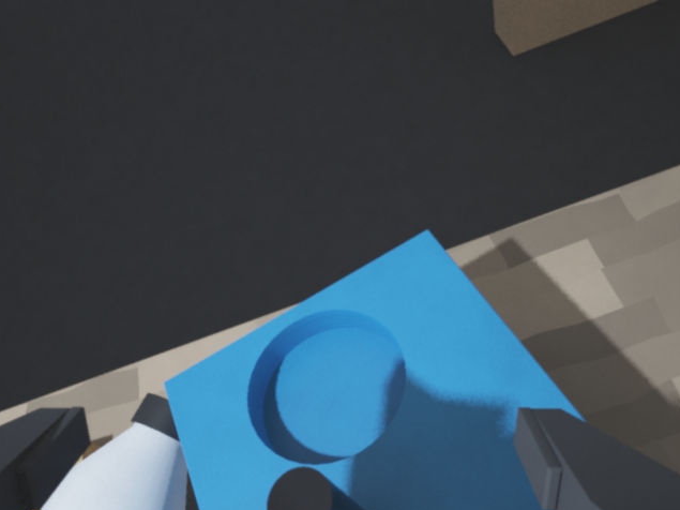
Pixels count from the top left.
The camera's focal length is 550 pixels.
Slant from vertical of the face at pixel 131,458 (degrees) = 58 degrees
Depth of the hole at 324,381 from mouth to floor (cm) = 1.3 centimetres
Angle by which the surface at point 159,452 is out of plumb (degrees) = 38 degrees
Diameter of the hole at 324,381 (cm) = 5.5 centimetres
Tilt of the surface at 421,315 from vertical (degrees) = 90 degrees
